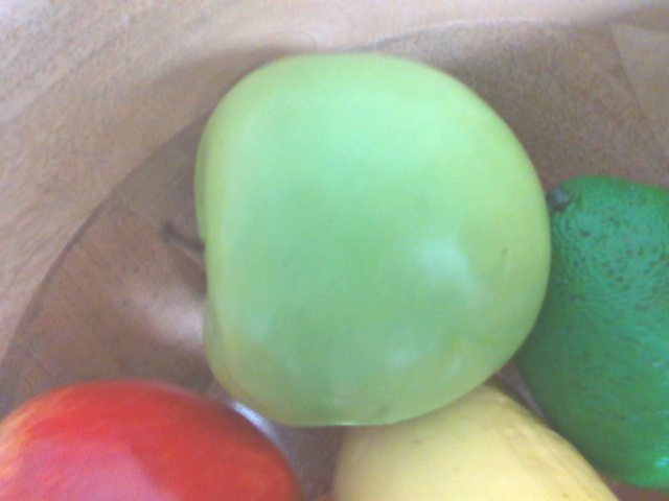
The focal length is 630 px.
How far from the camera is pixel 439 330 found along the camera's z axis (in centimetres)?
10.1
